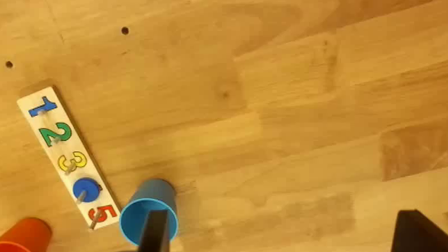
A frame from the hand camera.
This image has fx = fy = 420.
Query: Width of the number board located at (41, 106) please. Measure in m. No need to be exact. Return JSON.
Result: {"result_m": 0.06}
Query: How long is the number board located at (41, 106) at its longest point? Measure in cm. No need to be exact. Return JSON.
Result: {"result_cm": 22}
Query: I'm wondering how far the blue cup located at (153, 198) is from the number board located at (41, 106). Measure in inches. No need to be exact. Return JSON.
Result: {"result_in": 8}
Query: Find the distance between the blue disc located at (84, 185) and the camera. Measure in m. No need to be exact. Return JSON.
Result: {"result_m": 0.61}
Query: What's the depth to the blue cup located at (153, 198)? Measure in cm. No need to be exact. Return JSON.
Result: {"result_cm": 55}
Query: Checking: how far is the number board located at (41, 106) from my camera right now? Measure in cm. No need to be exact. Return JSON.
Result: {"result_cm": 56}
